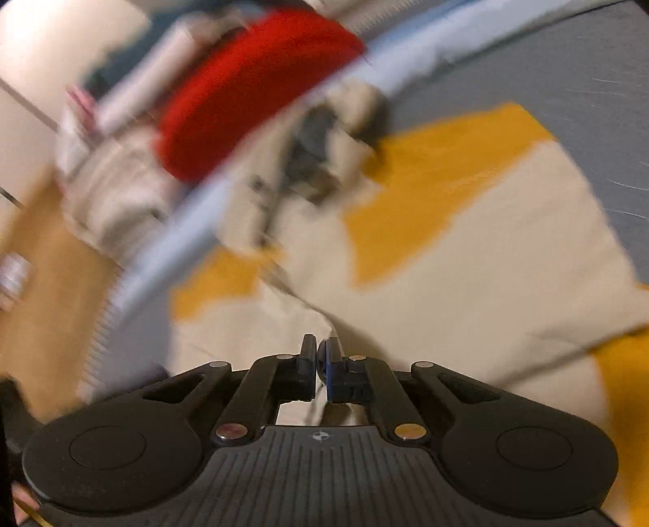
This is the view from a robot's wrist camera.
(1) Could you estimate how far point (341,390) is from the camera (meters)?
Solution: 0.091 meters
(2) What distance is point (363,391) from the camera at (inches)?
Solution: 3.5 inches
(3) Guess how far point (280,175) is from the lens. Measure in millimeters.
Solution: 418 millimeters
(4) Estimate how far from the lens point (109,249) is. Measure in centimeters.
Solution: 96.6 centimeters
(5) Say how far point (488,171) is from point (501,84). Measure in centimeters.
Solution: 18.5 centimeters
